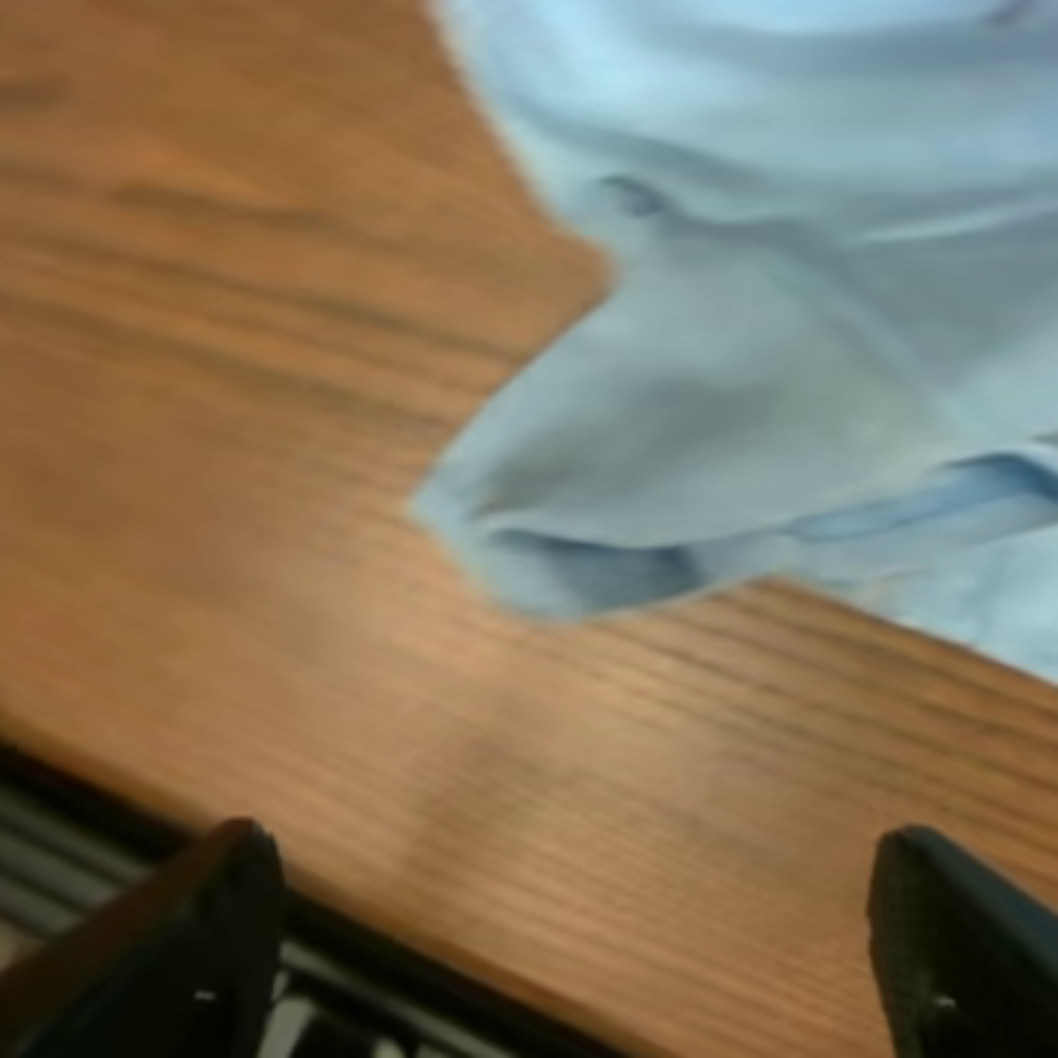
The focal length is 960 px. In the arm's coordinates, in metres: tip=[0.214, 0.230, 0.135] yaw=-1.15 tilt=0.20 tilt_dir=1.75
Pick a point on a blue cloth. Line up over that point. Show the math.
Blue cloth: at (1030, 365)
Spot straight below the gripper: (695, 453)
Gap right in the image ≈ 0.070 m
Gap up in the image ≈ 0.024 m
Image right, in the arm's axes = (cos(yaw), sin(yaw)) = (cos(-1.15), sin(-1.15)) = (0.408, -0.913)
Image up, in the arm's axes = (-sin(yaw), cos(yaw)) = (0.913, 0.408)
Move = gap right × image right + gap up × image up = 0.070 × (0.408, -0.913) + 0.024 × (0.913, 0.408) = (0.050, -0.054) m
Goal = tip + move = (0.214, 0.230) + (0.050, -0.054) = (0.264, 0.176) m
Distance to move = √(0.050² + (-0.054)²) = 0.074 m
Lined up already (within 0.02 m)? 0.074 ≥ 0.02, so no
